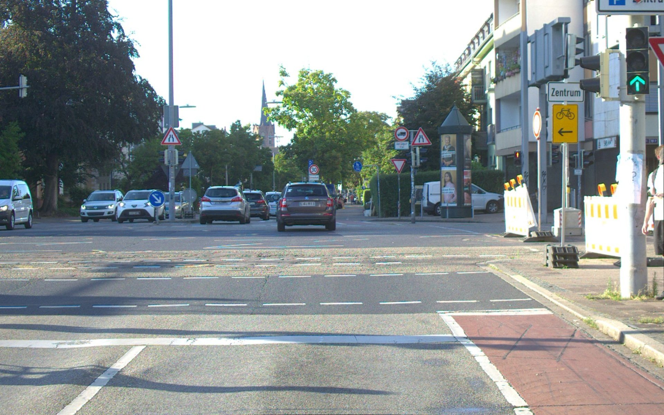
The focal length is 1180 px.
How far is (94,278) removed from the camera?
17.6m

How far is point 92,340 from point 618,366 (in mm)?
4937

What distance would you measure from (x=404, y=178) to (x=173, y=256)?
142 ft

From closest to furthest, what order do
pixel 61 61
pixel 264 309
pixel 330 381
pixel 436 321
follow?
pixel 330 381 → pixel 436 321 → pixel 264 309 → pixel 61 61

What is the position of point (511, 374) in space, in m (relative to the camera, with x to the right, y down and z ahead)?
(1.44, 1.34, 9.38)

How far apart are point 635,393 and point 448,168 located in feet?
189

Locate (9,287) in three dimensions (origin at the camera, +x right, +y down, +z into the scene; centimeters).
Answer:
(-451, 118, 1671)

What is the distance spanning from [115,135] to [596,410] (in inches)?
2916

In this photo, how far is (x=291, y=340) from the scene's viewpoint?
1124 centimetres

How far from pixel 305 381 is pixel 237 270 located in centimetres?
1042

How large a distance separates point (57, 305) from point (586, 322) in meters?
6.35

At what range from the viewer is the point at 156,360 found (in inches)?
396

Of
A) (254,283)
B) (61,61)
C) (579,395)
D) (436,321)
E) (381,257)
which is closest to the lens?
(579,395)

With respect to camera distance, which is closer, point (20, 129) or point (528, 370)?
point (528, 370)

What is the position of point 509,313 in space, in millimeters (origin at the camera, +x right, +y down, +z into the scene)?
(2027, 1242, 13385)

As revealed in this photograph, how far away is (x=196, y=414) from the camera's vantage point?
797cm

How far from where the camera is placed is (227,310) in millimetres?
13911

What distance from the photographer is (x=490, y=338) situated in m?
11.4

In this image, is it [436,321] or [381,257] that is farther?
[381,257]

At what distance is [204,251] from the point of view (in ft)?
78.2

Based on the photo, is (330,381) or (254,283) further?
(254,283)

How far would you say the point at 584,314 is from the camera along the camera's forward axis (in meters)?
13.1

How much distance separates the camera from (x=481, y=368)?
9.66 meters
